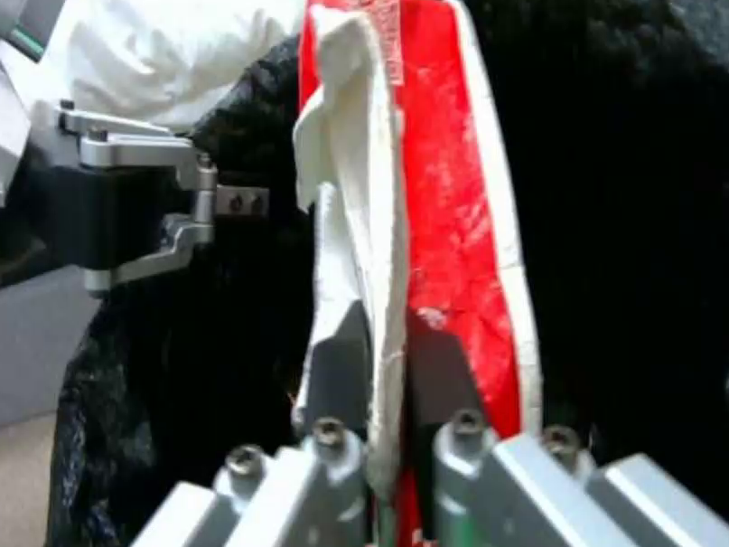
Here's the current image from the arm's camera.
dist the surface at (126, 334) to the surface at (55, 146)?
a) 130 millimeters b) 70 millimeters
Answer:
b)
From where this photo was taken, how far away is the surface at (116, 418)?
a) 99 millimeters b) 751 millimeters c) 194 millimeters d) 382 millimeters
Answer:
c)
the depth at the surface at (126, 334)?
a) 199 millimeters b) 555 millimeters c) 332 millimeters
Answer:
a)
How far from the surface at (116, 418) is the surface at (149, 476)?
a) 12 millimeters b) 25 millimeters c) 52 millimeters
Answer:
b)
Of the surface at (102, 159) and the surface at (144, 262), which is a longer way from the camera?
a) the surface at (144, 262) b) the surface at (102, 159)
Answer:
a)
